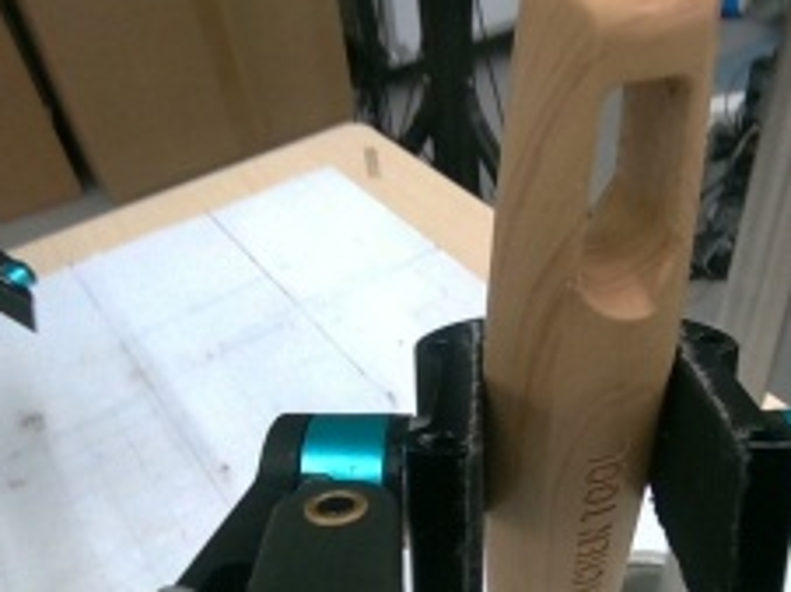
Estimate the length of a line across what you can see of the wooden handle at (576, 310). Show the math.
Actual size ≈ 2.0 cm
Edge pixels: (492, 300), (676, 322)
Size in the image = √((676 − 492)² + (322 − 300)²) = 185 px
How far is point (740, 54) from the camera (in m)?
2.421
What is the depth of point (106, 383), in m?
0.557
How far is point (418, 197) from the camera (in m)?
0.747
